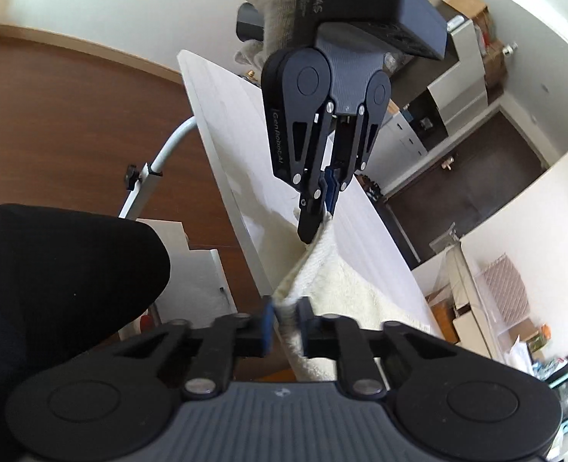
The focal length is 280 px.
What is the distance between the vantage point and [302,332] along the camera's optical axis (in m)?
0.102

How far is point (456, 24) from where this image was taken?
143.6 cm

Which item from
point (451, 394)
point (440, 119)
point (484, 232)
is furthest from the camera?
point (440, 119)

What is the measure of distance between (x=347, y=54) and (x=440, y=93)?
8.640 feet

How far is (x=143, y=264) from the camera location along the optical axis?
12.11 inches

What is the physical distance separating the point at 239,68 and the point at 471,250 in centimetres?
194.8

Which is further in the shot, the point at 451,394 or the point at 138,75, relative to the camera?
the point at 138,75

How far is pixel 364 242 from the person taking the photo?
14.90 inches

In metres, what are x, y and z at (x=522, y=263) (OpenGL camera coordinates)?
(1.505, -0.198, -1.314)

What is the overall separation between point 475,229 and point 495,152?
6.071 feet

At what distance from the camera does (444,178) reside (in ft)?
9.852

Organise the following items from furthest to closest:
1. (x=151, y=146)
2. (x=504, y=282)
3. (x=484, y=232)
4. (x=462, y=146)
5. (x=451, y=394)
(x=462, y=146) > (x=484, y=232) > (x=504, y=282) > (x=151, y=146) > (x=451, y=394)

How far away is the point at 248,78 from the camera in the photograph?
1679mm

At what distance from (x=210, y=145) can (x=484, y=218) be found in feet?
10.861

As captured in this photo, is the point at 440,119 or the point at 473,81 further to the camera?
the point at 440,119

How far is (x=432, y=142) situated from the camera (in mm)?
2956

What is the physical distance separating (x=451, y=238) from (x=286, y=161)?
9.198 ft

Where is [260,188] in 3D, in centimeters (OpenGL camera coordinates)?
(-2.1, 3.9, -25.9)

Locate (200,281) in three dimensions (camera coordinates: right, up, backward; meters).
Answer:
(-0.163, -0.099, -0.536)

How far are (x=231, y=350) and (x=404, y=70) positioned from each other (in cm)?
271.8

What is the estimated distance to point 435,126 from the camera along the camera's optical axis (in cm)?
284.5

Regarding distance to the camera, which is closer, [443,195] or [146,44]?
[146,44]

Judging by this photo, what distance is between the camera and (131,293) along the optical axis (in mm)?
286
